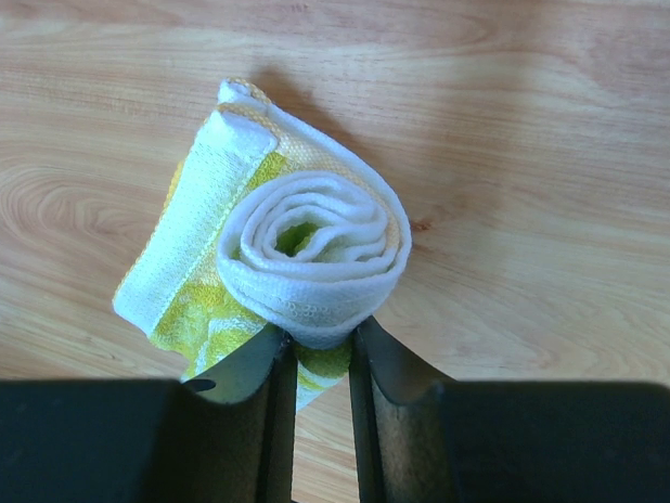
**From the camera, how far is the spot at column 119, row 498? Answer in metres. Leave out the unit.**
0.041

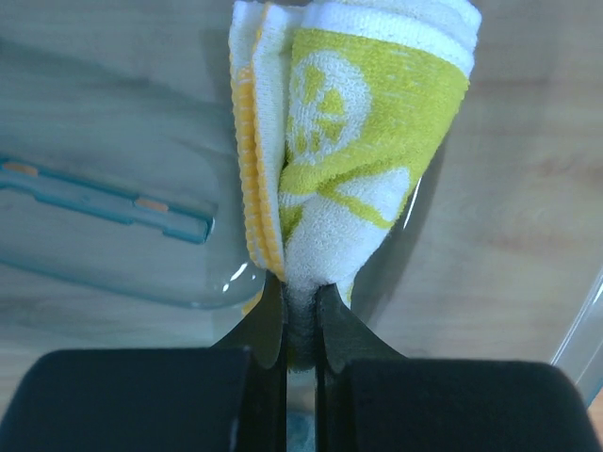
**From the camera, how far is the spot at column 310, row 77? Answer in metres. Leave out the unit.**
0.104

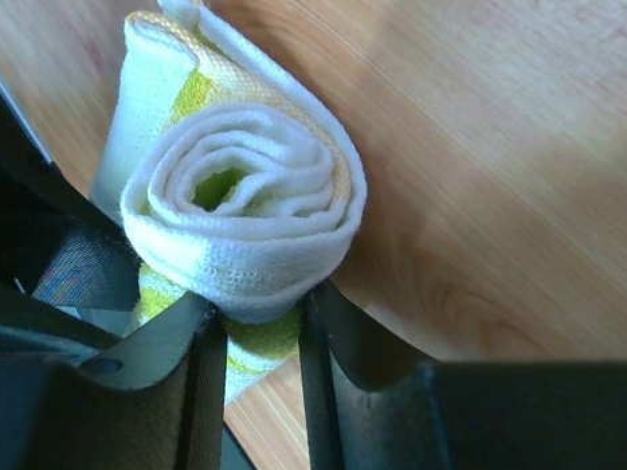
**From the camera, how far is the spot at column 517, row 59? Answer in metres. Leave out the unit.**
0.086

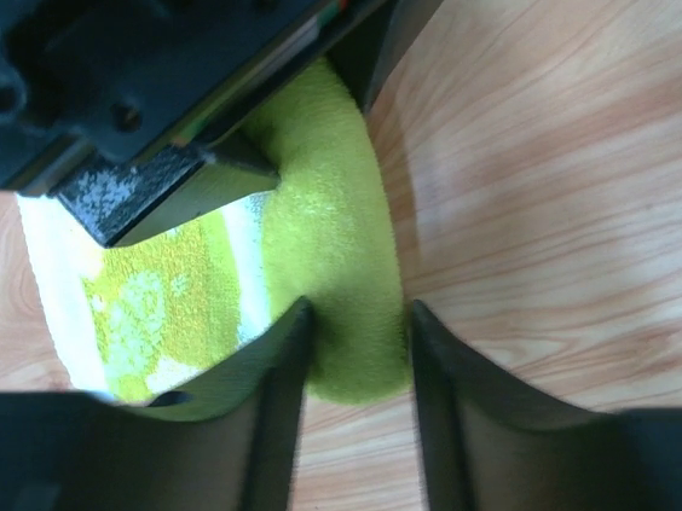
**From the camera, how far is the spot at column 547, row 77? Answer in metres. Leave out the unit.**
0.122

